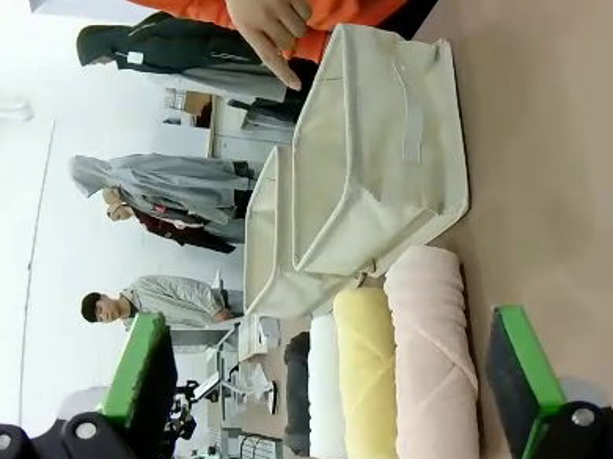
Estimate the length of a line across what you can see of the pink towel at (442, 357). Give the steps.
Physical size ≈ 6.8 cm
Endpoints: (397, 361), (469, 356)
Apparent size = sqrt((469 - 397)^2 + (361 - 356)^2) = 72 px
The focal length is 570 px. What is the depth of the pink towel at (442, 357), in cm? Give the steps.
Depth = focal length * physical size / apparent size = 570 * 6.8 / 72 = 53.8 cm
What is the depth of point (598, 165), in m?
0.395
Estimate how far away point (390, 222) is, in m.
0.570
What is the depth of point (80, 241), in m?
4.320
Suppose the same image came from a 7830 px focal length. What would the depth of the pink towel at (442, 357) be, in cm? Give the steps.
Depth = focal length * physical size / apparent size = 7830 * 6.8 / 72 = 739.5 cm
